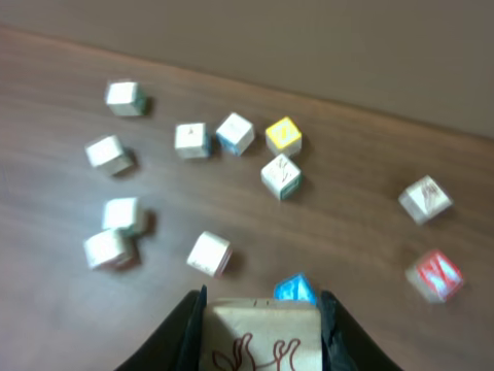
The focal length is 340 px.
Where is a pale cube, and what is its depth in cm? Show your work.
Position in the image: (108, 156)
Endpoints: (100, 139), (116, 172)
Size in the image = √((116 - 100)² + (172 - 139)²) = 37 px
Real size ≈ 4.2 cm
Depth = focal length × real size / size in the image = 340 × 4.2 / 37 = 38.6 cm
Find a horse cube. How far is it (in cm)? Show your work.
Position in the image: (424, 200)
Endpoints: (413, 185), (435, 214)
Size in the image = √((435 - 413)² + (214 - 185)²) = 36 px
Real size ≈ 3.5 cm
Depth = focal length × real size / size in the image = 340 × 3.5 / 36 = 33.1 cm
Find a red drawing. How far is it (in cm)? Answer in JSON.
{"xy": [280, 349], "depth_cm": 8.0}
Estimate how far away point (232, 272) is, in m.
0.34
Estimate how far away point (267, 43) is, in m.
0.36
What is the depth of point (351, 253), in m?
0.34
